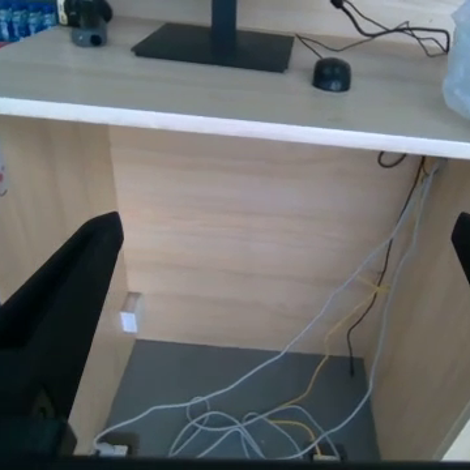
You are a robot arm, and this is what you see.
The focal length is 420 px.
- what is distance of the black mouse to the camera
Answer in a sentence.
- The black mouse has a depth from the camera of 0.543m.
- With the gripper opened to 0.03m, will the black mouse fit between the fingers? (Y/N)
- N
